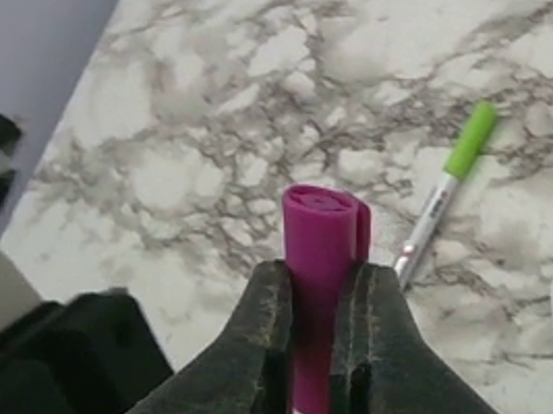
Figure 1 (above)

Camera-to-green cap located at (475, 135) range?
The distance from the camera to the green cap located at (475, 135) is 45.5 centimetres.
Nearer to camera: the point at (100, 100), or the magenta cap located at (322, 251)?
Between the point at (100, 100) and the magenta cap located at (322, 251), the lens is nearest to the magenta cap located at (322, 251).
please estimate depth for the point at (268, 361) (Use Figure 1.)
The depth of the point at (268, 361) is 10.1 centimetres.
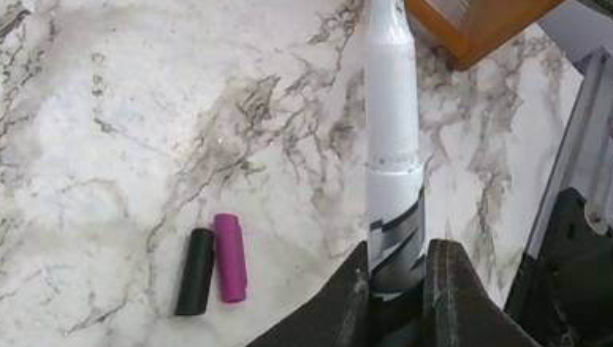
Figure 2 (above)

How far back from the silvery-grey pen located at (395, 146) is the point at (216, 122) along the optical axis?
In this image, the point at (216, 122) is behind the silvery-grey pen located at (395, 146) by roughly 26.3 centimetres.
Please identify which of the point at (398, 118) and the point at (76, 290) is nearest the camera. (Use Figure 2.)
Comparing how far the point at (398, 118) and the point at (76, 290) are from the camera, the nearer is the point at (398, 118).
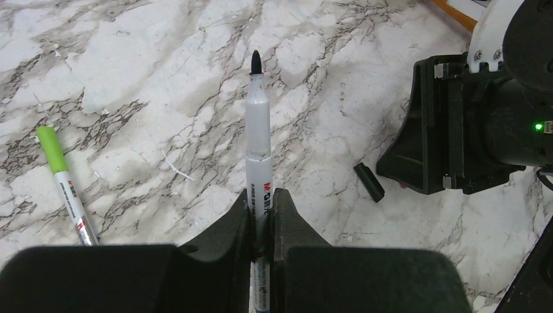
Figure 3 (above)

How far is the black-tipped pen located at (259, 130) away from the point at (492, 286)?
The segment joining the black-tipped pen located at (259, 130) and the point at (492, 286) has a length of 32.4 centimetres.
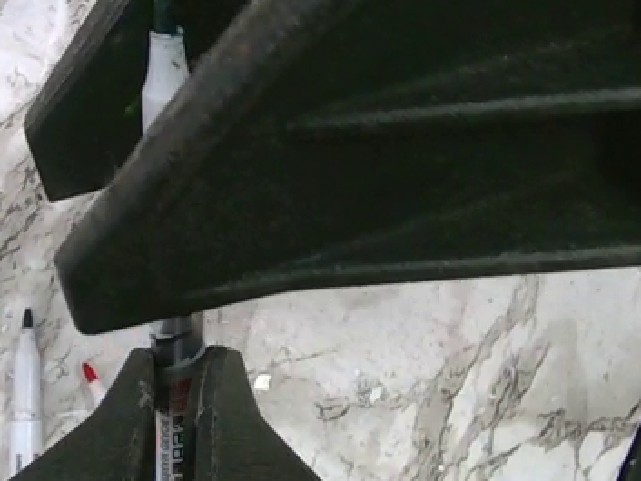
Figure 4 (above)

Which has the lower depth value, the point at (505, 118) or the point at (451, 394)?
From the camera's viewpoint, the closer of the point at (505, 118) and the point at (451, 394) is the point at (505, 118).
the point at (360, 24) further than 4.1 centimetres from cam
yes
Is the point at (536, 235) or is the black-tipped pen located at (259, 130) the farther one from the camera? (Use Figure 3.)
When the point at (536, 235) and the black-tipped pen located at (259, 130) are compared by camera distance, the farther is the point at (536, 235).
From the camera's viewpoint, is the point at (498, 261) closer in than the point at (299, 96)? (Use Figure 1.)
yes
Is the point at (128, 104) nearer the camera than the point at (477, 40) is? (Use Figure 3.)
no
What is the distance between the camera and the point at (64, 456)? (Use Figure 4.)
The depth of the point at (64, 456) is 8.9 centimetres.
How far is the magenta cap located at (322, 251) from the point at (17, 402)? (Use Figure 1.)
The distance of the magenta cap located at (322, 251) from the point at (17, 402) is about 9.9 centimetres.
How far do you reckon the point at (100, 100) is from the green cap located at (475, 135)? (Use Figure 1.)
The distance from the point at (100, 100) to the green cap located at (475, 135) is 41.2 centimetres.
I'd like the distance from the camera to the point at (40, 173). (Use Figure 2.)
The distance from the camera to the point at (40, 173) is 31.3 centimetres.
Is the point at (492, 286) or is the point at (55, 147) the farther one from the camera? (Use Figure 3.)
In terms of distance to the camera, between the point at (492, 286) and the point at (55, 147) the larger belongs to the point at (492, 286).
